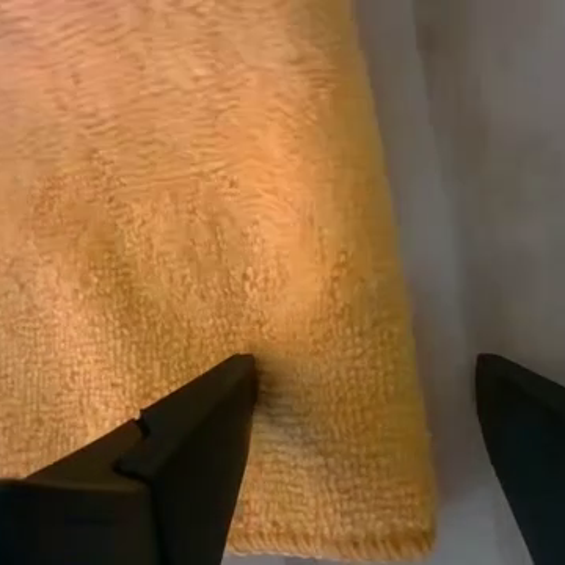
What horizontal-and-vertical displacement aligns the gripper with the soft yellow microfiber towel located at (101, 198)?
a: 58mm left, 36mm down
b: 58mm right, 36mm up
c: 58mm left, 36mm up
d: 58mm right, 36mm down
c
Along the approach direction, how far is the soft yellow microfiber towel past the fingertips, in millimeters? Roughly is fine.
15mm
